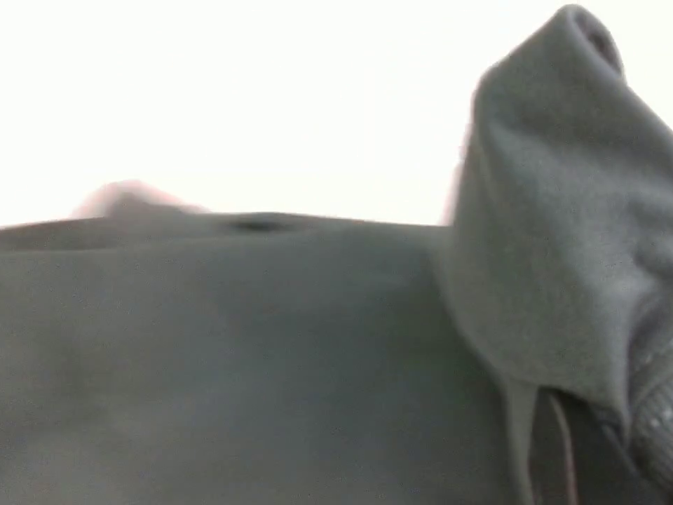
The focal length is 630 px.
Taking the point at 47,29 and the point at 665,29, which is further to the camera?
the point at 47,29

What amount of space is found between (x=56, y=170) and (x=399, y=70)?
0.723ft

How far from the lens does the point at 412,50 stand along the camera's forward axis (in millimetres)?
353

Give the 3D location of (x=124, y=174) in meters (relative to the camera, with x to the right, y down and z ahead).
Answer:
(-0.128, -0.047, 0.392)

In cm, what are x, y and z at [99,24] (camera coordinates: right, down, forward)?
(-14.7, -14.2, 40.8)

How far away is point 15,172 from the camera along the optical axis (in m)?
0.414

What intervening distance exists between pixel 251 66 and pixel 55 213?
0.498ft

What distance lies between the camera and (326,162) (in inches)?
14.15

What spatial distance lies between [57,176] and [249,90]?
0.438ft

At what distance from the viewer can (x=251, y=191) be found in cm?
36.9

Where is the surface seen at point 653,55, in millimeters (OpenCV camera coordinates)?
(160, -100, 319)

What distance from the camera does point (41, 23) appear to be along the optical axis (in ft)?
1.376

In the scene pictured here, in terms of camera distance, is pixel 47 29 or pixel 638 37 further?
pixel 47 29

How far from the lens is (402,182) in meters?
0.346

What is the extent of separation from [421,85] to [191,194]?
0.481 ft

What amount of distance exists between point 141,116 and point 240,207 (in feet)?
0.288

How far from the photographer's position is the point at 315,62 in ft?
1.206

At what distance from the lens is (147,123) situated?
1.286 feet

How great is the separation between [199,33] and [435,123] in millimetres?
155

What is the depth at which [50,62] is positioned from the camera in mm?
415
